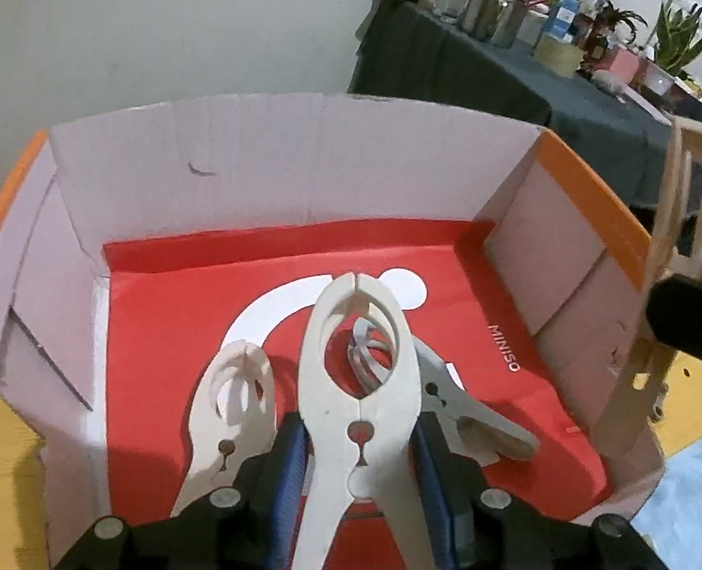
I'd like to know which is nearer the camera: the spot at pixel column 603, row 369 or the spot at pixel column 121, row 47.

Closer: the spot at pixel column 603, row 369

How far does the spot at pixel column 273, row 109 lie from the point of view of this shot?

The spot at pixel column 273, row 109 sits about 17.8 cm away.

What's the depth of the spot at pixel column 477, row 564 in this frame?

Approximately 6.1 cm.

Kindly provide the distance between the spot at pixel column 477, row 564 and the spot at pixel column 603, row 369.

It's about 18.2 cm.

Find the depth of the spot at pixel column 538, row 569.

Roughly 5.1 cm.

